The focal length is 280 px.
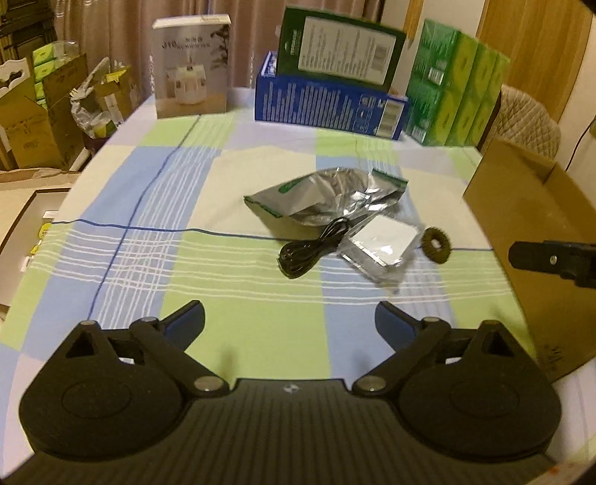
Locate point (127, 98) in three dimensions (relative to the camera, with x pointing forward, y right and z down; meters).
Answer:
(0.804, -0.598, -0.506)

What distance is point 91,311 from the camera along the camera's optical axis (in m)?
0.204

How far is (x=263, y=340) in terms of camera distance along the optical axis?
0.220 m

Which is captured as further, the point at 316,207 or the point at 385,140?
the point at 385,140

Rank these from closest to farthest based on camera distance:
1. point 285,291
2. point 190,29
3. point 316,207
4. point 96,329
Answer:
1. point 96,329
2. point 285,291
3. point 316,207
4. point 190,29

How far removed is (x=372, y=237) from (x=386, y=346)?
0.359 ft

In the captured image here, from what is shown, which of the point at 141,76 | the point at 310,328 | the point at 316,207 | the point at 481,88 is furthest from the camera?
the point at 141,76

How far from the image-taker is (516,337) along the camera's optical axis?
0.237 meters

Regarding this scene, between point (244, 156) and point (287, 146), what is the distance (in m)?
0.073

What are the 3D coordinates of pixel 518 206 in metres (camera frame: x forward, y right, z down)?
(0.276, 0.303, -0.040)

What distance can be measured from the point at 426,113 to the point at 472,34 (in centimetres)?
34.8

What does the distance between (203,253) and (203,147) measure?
199mm

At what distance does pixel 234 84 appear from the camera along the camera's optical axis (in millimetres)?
1299

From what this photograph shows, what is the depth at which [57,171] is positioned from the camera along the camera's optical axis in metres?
0.736

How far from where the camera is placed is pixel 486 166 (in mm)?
339

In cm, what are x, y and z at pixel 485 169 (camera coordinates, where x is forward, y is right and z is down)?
(34.2, 30.0, -10.3)

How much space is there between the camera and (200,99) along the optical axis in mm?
441

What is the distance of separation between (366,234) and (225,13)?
1.358 metres

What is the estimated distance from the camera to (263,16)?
1.043 m

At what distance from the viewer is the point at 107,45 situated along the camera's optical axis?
99.3 centimetres

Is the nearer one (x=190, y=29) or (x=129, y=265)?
(x=129, y=265)

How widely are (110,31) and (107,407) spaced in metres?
1.723

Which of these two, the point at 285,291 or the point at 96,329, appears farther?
the point at 285,291
